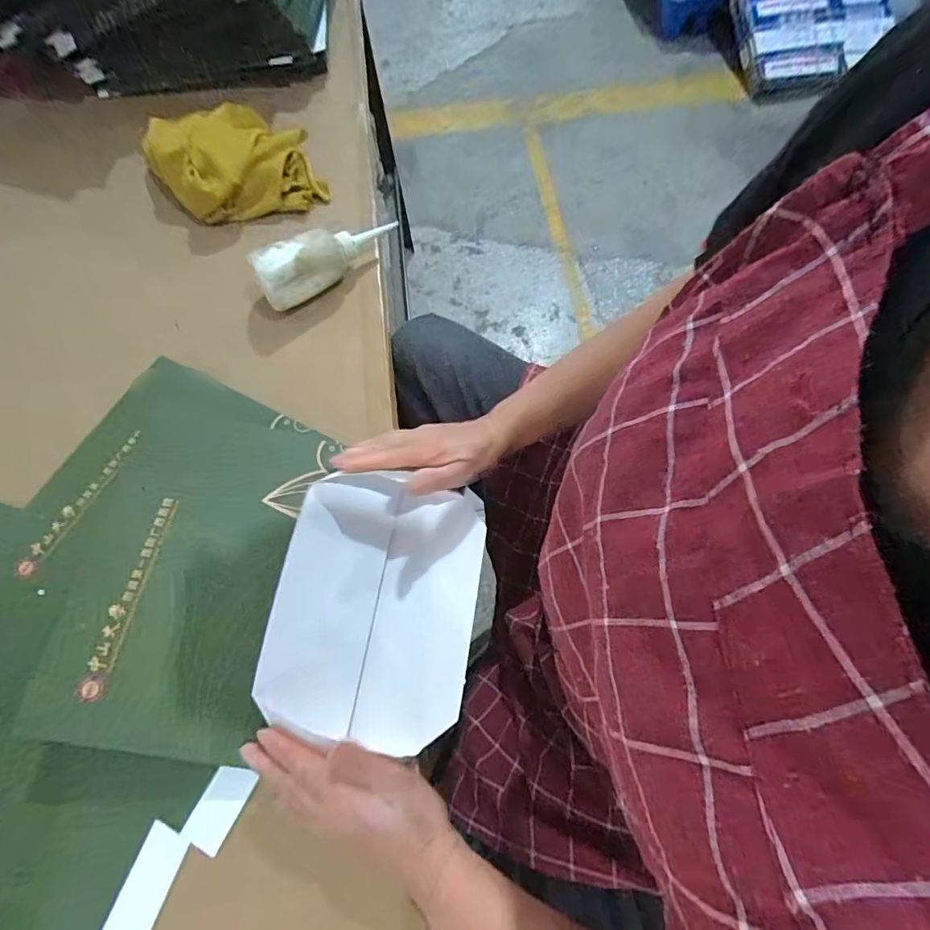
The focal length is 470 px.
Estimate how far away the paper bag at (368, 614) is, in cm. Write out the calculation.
Edge pixels: (399, 472), (336, 742)
Actual size ≈ 23.1 cm
Size in the image = √((399 − 336)² + (742 − 472)²) = 277 px
Distance = focal length × actual size ÷ size in the image = 470 × 23.1 ÷ 277 = 39.2 cm
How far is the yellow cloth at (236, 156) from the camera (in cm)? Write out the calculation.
Edge pixels: (147, 163), (311, 164)
Actual size ≈ 19.7 cm
Size in the image = √((311 − 147)² + (164 − 163)²) = 164 px
Distance = focal length × actual size ÷ size in the image = 470 × 19.7 ÷ 164 = 56.5 cm
